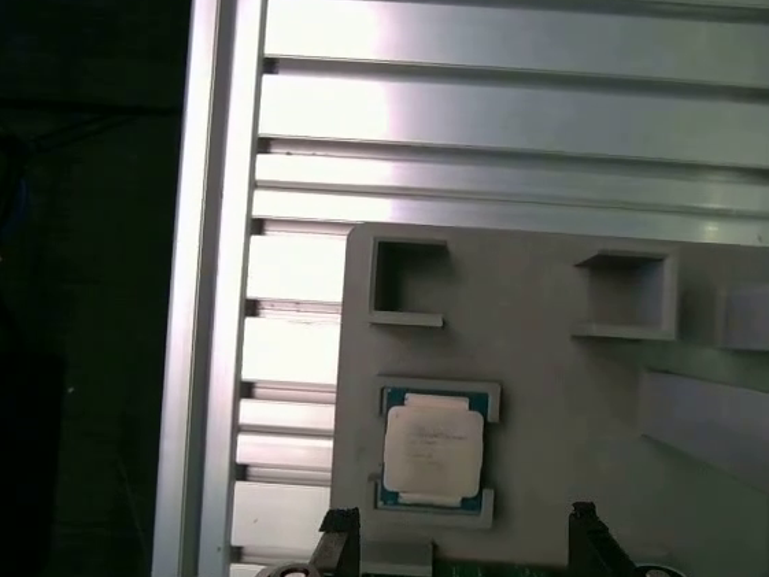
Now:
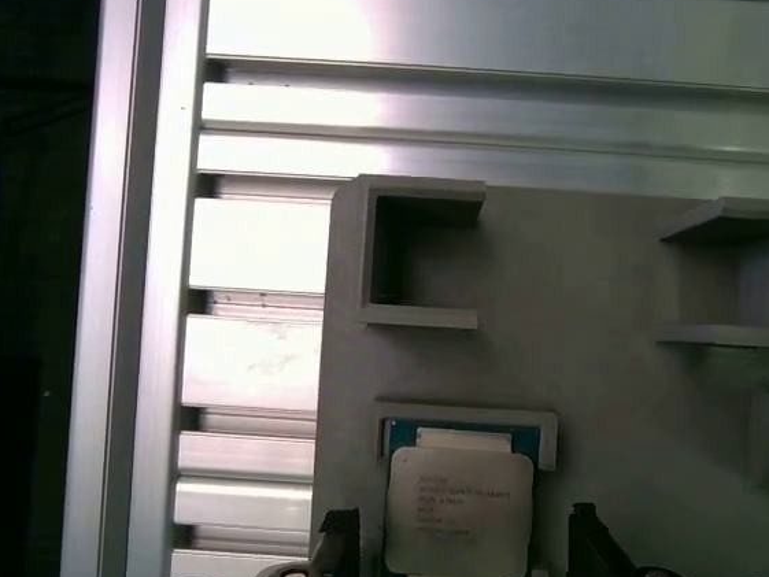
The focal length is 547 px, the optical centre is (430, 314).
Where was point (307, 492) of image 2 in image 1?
[329, 441]
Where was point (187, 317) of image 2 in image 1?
[245, 319]
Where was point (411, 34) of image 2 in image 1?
[405, 120]
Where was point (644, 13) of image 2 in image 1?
[566, 104]
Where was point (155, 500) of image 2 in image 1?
[223, 451]
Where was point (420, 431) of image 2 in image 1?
[407, 395]
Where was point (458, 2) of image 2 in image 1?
[435, 97]
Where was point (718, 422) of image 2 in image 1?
[615, 391]
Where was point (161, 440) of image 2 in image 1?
[226, 407]
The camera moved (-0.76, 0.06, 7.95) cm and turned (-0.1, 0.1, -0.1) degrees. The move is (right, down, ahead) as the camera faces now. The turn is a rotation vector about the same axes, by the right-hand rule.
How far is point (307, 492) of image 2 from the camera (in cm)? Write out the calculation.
In image 1: (329, 441)
Lens distortion: small
Corrected for the turn = (329, 441) rotated by (0.1, -0.1, 0.1) degrees = (328, 440)
Parallax in y = 440 - 492 = -52 px
Pixels from centre = 440 - 314 = 126 px
Depth = (focal length * move down - pixels from centre * move ahead) / parallax = (547 * 0.06 - 126 * 7.95) / (-52) = (32.82 - 1001.7) / (-52) = -968.88 / (-52) = 18.6 cm
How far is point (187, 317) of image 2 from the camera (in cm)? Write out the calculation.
In image 1: (245, 319)
Lens distortion: small
Corrected for the turn = (245, 319) rotated by (0.1, -0.1, 0.1) degrees = (244, 318)
Parallax in x = 244 - 187 = 57 px
Pixels from centre = 244 - 430 = -186 px
Depth = (focal length * move right - pixels from centre * move ahead) / parallax = (547 * (-0.76) - (-186) * 7.95) / 57 = (-415.72 - (-1478.7)) / 57 = 1062.98 / 57 = 18.6 cm
